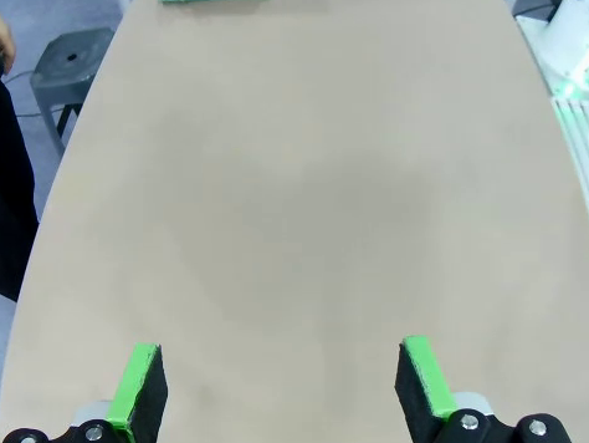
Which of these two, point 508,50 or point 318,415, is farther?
point 508,50

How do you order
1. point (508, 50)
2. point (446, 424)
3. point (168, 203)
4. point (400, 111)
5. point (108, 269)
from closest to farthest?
point (446, 424) → point (108, 269) → point (168, 203) → point (400, 111) → point (508, 50)

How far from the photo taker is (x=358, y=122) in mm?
489

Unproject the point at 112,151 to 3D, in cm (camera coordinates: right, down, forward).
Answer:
(-20.2, -7.9, 47.0)

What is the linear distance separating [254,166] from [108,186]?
0.156 m

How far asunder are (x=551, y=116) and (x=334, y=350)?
16.06 inches

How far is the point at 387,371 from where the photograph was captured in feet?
1.175

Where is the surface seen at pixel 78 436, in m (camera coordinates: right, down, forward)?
(-0.050, 0.050, 0.088)

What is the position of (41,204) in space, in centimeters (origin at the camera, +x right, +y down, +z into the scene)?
(-92.1, -6.5, 146.7)

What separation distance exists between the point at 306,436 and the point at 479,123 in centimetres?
38.8

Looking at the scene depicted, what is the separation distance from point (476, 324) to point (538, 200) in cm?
16.6

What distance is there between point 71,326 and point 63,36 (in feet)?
4.264

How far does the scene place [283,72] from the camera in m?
0.526

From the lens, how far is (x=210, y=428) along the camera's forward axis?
0.334 m

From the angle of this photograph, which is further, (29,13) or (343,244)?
(29,13)

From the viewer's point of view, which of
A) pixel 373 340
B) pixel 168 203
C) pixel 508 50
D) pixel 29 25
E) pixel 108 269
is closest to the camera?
pixel 373 340

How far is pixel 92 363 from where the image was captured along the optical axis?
14.05 inches

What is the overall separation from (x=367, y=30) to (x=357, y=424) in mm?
486

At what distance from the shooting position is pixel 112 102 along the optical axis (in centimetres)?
50.8

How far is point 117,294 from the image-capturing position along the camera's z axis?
0.389 metres

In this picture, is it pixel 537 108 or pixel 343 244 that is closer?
pixel 343 244

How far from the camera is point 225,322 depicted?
379 mm

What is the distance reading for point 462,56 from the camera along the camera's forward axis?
1.812ft
